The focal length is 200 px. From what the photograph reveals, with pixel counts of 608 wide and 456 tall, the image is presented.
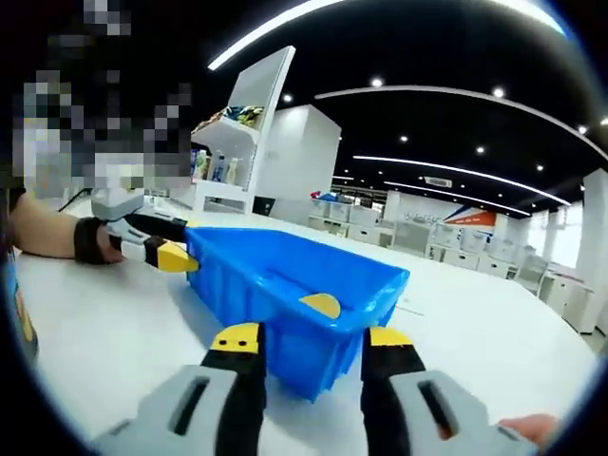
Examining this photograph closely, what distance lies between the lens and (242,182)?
118.2 centimetres

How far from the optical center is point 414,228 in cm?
197.1

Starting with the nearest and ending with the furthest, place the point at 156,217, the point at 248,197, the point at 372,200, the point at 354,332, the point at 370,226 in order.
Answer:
1. the point at 354,332
2. the point at 156,217
3. the point at 248,197
4. the point at 370,226
5. the point at 372,200

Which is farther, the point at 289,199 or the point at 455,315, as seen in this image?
the point at 289,199

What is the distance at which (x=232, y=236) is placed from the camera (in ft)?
0.85

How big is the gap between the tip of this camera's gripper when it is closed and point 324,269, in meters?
0.15

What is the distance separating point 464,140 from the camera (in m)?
2.81

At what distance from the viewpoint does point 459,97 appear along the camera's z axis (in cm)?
184.2

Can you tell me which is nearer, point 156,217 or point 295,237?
point 156,217

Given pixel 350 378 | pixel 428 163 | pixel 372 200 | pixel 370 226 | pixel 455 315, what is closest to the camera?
pixel 350 378

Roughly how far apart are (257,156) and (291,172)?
5.595ft

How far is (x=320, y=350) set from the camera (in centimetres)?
8.5

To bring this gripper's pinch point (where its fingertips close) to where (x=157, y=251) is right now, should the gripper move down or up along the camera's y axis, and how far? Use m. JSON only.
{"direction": "up", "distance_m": 0.033}

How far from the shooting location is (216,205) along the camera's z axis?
3.903 feet

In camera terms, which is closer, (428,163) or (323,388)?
(323,388)

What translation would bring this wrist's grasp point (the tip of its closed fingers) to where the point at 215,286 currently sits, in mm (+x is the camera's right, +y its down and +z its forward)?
(-102, -3, 35)

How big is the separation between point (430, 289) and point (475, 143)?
412.3cm

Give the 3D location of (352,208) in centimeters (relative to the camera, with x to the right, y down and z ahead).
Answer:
(50.4, -26.4, 255.3)

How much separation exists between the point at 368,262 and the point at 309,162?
302.5 centimetres

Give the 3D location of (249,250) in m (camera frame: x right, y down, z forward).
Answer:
(-0.095, 0.032, 0.285)

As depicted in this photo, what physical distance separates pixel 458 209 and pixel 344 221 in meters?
4.61

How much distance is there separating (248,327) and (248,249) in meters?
0.20

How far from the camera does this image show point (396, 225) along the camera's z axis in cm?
211.8

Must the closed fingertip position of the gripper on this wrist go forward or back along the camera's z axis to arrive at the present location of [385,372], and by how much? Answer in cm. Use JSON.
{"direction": "back", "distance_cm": 7.1}

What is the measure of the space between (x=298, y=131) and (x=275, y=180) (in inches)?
33.29

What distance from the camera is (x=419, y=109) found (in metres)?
2.60

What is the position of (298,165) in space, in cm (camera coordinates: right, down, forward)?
(-22.3, -93.4, 286.0)
